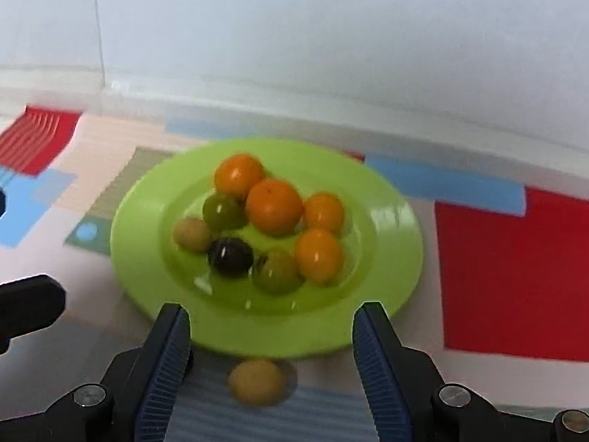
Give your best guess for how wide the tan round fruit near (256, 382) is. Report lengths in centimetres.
~3.1 centimetres

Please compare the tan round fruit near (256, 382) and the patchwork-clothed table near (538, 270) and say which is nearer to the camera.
the tan round fruit

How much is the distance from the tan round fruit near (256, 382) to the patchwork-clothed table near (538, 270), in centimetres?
~24.2 centimetres

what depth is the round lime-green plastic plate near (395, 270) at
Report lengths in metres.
~0.274 metres

